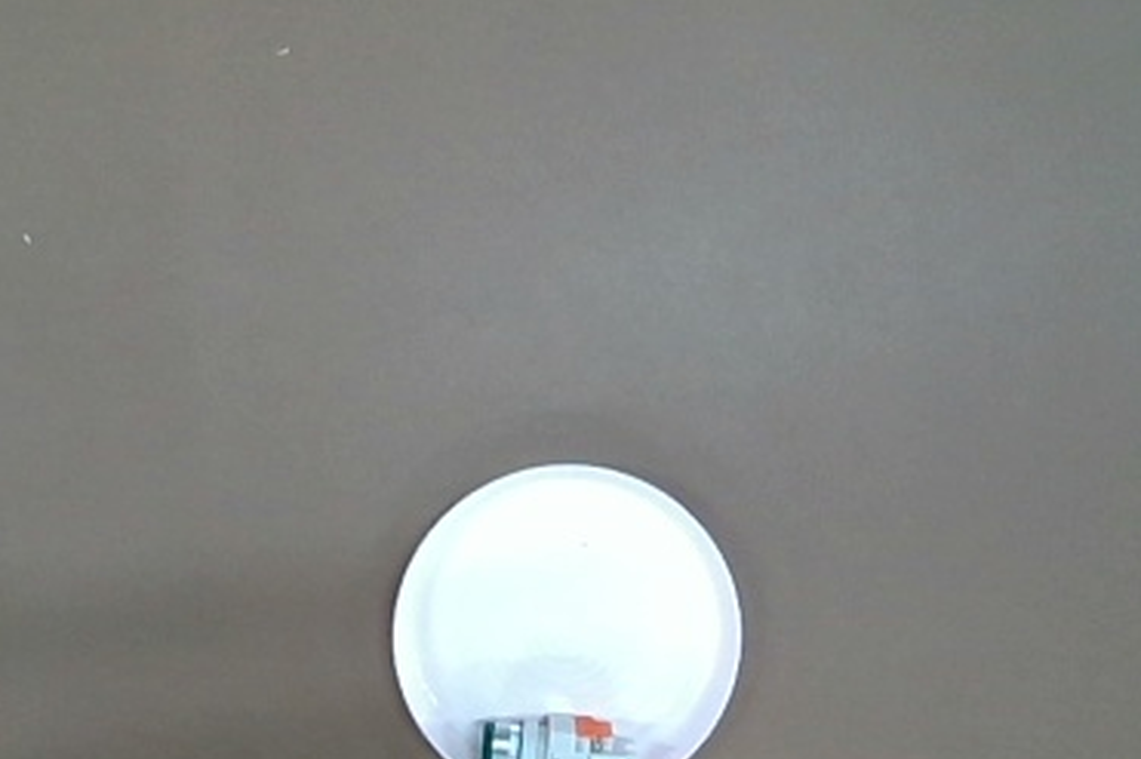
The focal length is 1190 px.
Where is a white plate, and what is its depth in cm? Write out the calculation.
Location: (567, 591)
Edge pixels: (395, 636), (739, 636)
Size in pixels = 739 - 395 = 344 px
True size ≈ 18.4 cm
Distance = focal length · true size / size in pixels = 1190 · 18.4 / 344 = 63.7 cm
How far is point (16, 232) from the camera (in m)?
0.63
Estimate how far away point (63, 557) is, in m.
0.65
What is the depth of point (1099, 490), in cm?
63.7
